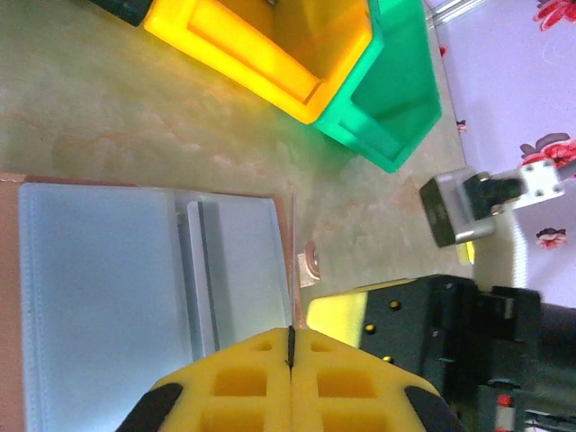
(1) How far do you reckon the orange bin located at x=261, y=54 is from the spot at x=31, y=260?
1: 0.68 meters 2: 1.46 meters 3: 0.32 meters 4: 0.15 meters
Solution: 4: 0.15 meters
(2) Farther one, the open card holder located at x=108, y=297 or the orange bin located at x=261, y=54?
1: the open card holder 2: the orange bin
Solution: 2: the orange bin
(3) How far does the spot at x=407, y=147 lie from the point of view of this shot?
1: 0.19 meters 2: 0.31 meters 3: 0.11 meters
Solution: 2: 0.31 meters
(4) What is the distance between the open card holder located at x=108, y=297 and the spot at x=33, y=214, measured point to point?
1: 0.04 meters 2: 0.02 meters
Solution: 1: 0.04 meters
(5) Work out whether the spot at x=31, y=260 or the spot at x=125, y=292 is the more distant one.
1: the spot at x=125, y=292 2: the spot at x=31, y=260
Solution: 1: the spot at x=125, y=292
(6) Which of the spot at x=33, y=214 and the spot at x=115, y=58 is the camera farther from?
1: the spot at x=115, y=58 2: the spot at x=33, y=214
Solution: 1: the spot at x=115, y=58
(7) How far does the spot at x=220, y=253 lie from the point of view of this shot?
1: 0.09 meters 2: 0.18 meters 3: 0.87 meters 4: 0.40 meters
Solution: 2: 0.18 meters
